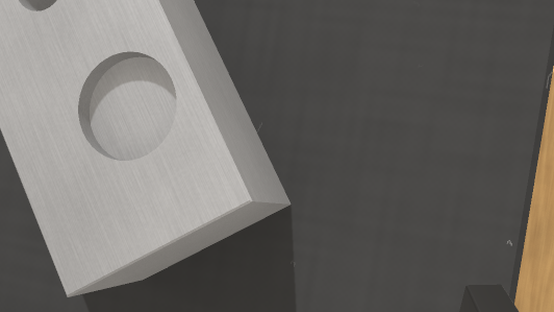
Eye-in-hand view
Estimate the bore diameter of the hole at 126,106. 27mm
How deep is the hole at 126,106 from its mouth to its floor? 5mm
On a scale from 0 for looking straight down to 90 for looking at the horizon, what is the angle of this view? 16 deg
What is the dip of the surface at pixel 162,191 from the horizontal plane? 0 deg
